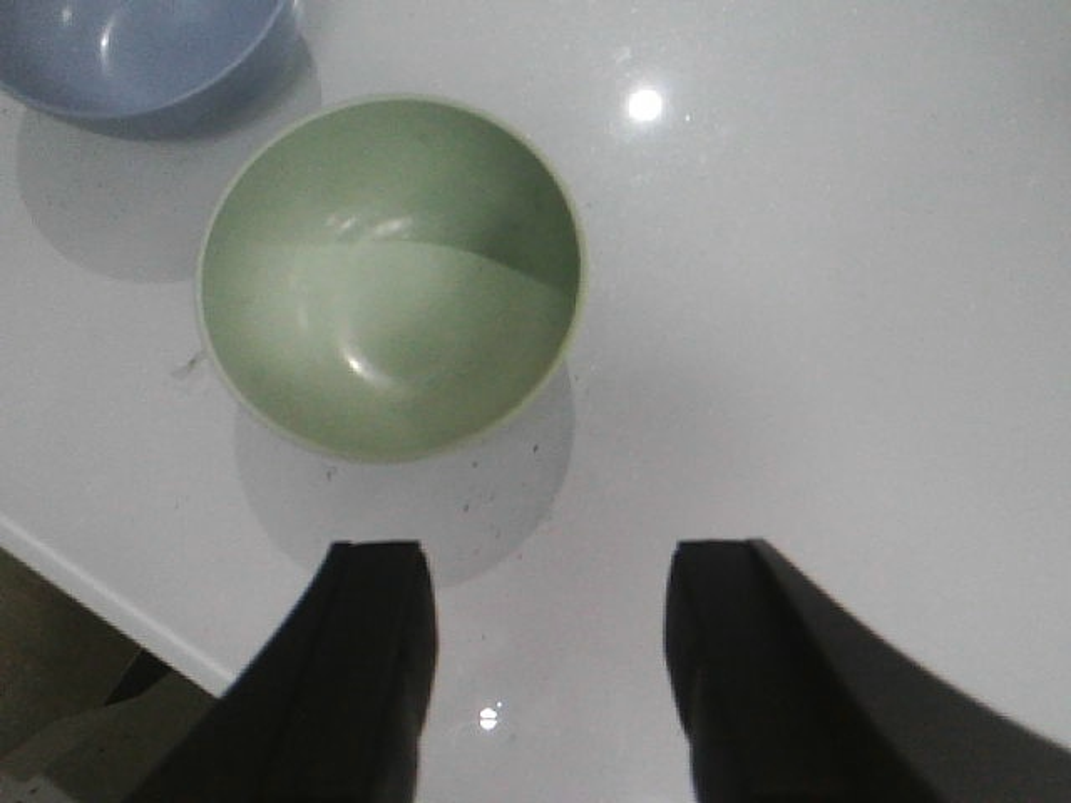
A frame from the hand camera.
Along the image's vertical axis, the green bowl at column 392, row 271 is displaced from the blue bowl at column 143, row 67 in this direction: down.
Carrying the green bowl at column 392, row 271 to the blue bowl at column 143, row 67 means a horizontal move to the left in the frame.
